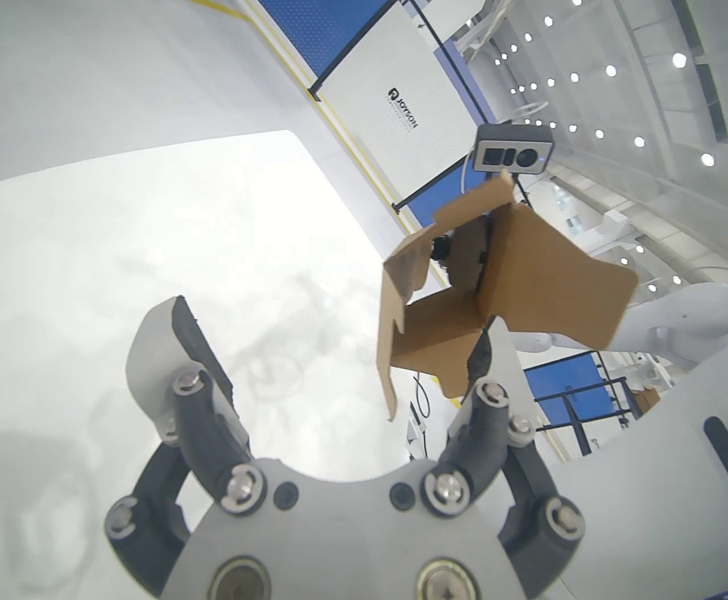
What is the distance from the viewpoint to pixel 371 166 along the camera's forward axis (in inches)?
112.53

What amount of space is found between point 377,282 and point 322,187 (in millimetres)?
259

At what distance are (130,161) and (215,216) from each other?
10.4 centimetres

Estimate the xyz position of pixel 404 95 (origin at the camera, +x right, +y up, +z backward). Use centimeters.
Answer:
(51.2, 191.3, -241.5)

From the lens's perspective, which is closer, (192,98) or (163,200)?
(163,200)

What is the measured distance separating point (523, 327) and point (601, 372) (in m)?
4.46

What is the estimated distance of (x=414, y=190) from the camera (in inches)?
112.86

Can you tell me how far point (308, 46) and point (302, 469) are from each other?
11.165 ft

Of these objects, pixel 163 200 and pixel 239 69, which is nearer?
pixel 163 200

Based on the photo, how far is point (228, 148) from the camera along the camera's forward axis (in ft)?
1.41

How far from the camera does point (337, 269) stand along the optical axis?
0.54 meters

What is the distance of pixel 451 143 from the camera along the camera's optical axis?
98.83 inches

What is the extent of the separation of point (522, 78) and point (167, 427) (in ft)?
22.94

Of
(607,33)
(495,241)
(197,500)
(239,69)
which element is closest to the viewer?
(495,241)

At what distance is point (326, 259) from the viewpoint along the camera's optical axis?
20.74 inches

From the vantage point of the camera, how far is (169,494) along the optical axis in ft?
0.24

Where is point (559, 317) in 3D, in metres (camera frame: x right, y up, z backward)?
(0.108, -0.007, -0.135)

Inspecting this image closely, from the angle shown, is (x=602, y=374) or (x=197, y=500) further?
(x=602, y=374)

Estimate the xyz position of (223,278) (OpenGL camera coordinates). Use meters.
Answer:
(-0.151, 0.032, -0.329)

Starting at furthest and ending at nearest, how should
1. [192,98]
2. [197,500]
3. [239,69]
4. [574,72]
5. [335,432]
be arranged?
1. [574,72]
2. [239,69]
3. [192,98]
4. [335,432]
5. [197,500]

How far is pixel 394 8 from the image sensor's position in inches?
82.55

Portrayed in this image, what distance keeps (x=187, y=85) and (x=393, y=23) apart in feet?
6.31

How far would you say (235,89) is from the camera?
1.65 metres
